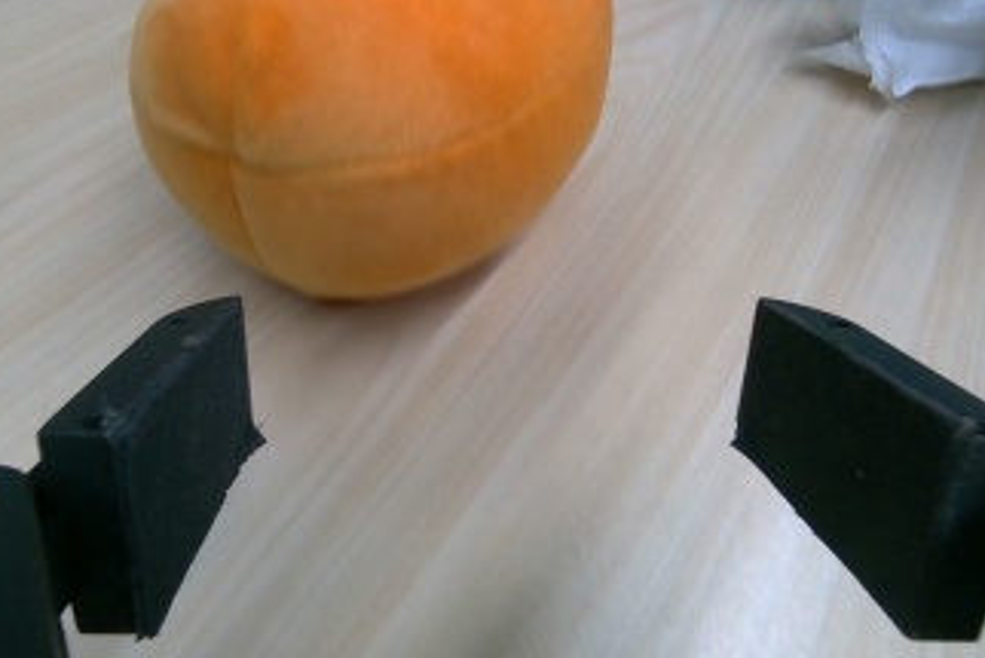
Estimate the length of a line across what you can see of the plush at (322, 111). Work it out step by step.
Physical size: about 12.0 cm
Edges: (133, 111), (601, 111)
Apparent size = 601 - 133 = 468 px
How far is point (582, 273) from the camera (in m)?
0.21
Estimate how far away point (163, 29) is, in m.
0.14
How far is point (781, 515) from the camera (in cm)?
16.9
